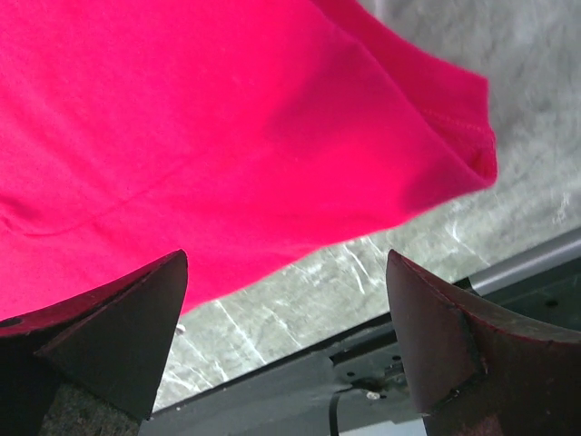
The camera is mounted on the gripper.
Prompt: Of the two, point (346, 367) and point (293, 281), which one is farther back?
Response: point (346, 367)

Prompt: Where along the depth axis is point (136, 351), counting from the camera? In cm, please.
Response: 10.3 centimeters

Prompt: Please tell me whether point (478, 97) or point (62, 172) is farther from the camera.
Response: point (62, 172)

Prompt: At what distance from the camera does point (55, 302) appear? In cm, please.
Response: 26.5 centimeters

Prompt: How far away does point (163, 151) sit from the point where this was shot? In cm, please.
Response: 17.2 centimeters

